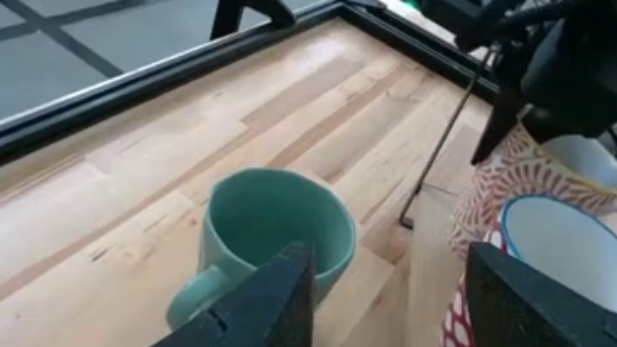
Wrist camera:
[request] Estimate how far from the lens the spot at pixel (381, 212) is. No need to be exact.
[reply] About 0.50 meters.
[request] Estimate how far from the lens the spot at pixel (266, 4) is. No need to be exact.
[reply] About 0.68 meters.
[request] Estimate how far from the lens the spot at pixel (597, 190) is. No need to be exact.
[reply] About 0.32 meters.
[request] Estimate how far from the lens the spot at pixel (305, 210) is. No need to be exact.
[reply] About 0.36 meters.
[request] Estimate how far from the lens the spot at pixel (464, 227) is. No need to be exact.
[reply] About 0.41 meters.
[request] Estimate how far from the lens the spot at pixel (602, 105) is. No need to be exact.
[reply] About 0.26 meters.
